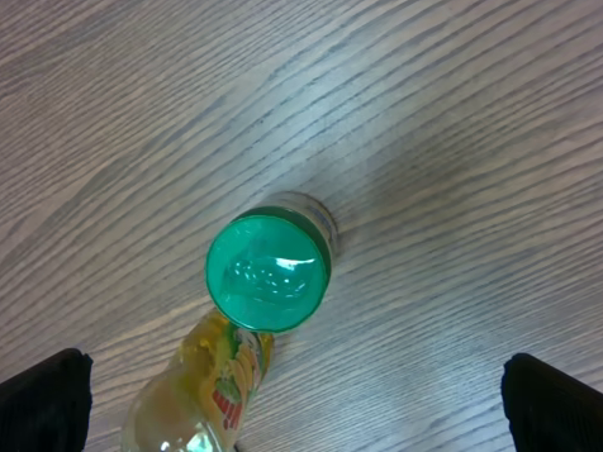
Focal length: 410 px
What is the distance between the camera and the green-lidded jar, in inches? No need to be exact.
8 in
In this wrist-cam shot, is the green-lidded jar on the left or the right side of the fingers?
Left
